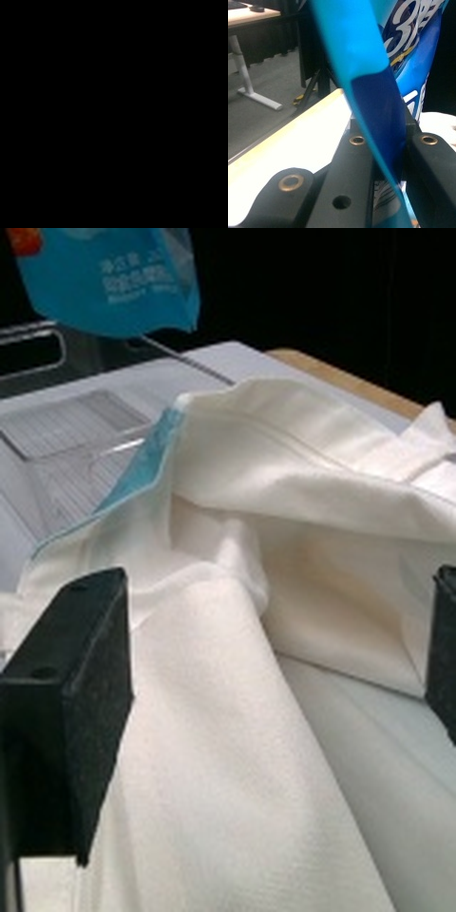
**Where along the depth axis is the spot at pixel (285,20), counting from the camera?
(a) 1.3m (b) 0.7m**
(a) 1.3m

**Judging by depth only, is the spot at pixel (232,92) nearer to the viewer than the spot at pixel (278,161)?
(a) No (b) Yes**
(a) No

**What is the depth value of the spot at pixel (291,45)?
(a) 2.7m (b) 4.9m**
(a) 2.7m

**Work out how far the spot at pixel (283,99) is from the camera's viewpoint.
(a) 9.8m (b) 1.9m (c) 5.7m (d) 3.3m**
(b) 1.9m

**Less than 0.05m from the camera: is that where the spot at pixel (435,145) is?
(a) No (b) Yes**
(a) No

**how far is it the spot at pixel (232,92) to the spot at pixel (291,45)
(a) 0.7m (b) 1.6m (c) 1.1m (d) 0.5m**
(c) 1.1m

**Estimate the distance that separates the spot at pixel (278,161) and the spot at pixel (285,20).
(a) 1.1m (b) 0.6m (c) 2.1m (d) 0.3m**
(a) 1.1m

